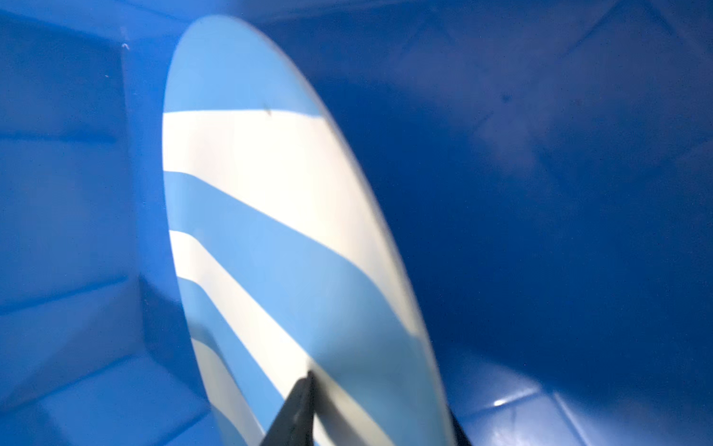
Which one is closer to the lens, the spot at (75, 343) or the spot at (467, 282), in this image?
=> spot at (467, 282)
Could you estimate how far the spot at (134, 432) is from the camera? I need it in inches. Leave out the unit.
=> 7.8
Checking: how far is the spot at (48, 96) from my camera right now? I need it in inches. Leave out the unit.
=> 7.5
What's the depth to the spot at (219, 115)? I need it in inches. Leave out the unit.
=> 4.5
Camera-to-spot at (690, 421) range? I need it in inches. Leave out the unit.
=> 3.1
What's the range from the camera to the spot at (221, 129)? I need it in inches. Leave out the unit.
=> 4.6
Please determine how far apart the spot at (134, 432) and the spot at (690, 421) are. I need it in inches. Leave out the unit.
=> 10.1
